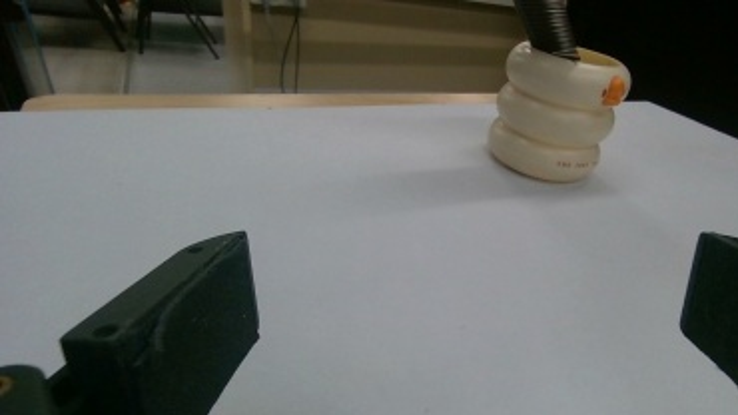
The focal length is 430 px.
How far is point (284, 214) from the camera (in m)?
0.280
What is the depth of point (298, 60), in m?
1.516
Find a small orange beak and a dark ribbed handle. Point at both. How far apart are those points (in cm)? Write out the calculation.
Small orange beak: pixel (615, 92), depth ≈ 33.1 cm
Dark ribbed handle: pixel (553, 34), depth ≈ 32.5 cm
Offset in the image plane ≈ 6.5 cm
Depth offset = 33.1 − 32.5 = 0.6 cm
Total distance = √(offset in the image plane² + depth offset²) = √(6.5² + 0.6²) = 6.5 cm
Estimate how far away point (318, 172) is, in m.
0.335
